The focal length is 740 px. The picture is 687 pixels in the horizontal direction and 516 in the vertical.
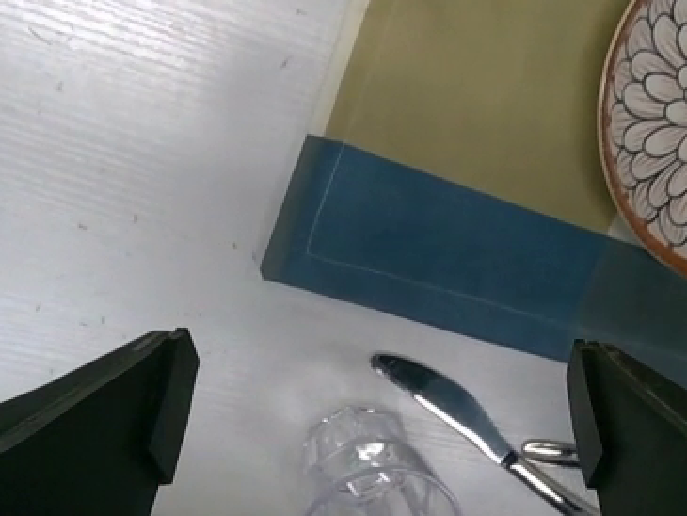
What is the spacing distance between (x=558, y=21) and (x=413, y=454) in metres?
0.262

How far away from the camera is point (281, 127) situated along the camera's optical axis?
0.388 metres

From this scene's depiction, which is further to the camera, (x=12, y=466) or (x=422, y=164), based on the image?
(x=422, y=164)

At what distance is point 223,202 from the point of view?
0.393 meters

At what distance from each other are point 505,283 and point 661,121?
0.127 metres

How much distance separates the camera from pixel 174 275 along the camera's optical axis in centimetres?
40.0

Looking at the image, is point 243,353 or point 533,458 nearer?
point 243,353

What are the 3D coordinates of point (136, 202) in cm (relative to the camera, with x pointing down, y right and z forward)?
(-2.8, -10.5, 38.8)

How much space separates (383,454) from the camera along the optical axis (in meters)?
0.439

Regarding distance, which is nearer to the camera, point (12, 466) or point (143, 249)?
point (12, 466)

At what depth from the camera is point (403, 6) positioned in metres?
0.379

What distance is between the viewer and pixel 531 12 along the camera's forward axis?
0.387 metres

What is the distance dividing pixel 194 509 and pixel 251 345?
10.6 centimetres

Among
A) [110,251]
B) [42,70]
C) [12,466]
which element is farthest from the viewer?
[110,251]

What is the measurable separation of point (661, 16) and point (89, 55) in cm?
29.7

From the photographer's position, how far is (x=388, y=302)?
0.417 metres

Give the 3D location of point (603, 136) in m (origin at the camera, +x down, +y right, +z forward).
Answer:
(-0.067, 0.143, 0.397)

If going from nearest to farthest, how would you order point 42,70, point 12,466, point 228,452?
point 12,466 < point 42,70 < point 228,452

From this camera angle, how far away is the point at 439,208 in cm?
40.8

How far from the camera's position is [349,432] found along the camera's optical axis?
43.5 centimetres

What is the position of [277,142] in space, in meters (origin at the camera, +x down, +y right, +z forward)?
(-0.060, -0.033, 0.389)

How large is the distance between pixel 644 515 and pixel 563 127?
1.080ft

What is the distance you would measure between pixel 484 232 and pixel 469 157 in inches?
1.73
